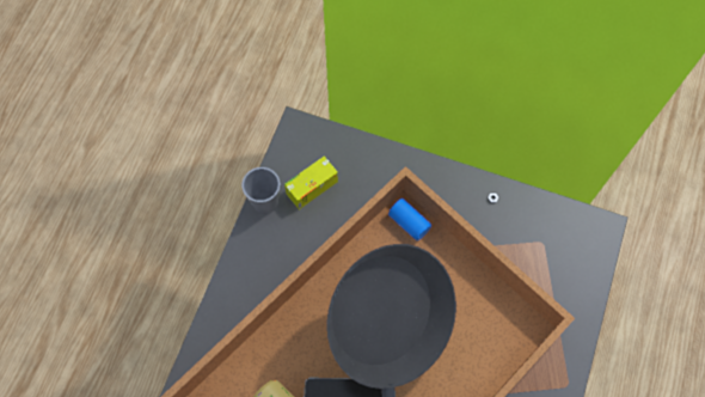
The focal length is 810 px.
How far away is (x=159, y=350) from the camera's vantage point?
2.093 m

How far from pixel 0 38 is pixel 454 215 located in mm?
1640

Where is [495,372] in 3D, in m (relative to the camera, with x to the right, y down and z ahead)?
(0.250, 0.304, 1.411)

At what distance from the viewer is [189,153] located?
229.7cm

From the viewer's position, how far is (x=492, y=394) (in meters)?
1.398

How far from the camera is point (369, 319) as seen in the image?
4.417 ft

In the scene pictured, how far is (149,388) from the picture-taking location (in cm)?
205.9

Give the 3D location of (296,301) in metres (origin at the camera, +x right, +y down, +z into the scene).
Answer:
(-0.099, 0.185, 1.458)

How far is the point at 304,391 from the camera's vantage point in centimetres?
139.9

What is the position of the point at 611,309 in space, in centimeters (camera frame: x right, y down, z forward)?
(68.8, 29.4, 213.4)

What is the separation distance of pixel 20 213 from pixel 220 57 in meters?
0.702

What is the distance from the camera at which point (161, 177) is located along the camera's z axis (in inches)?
89.36

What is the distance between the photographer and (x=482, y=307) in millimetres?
1454

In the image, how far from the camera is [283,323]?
144.3 centimetres
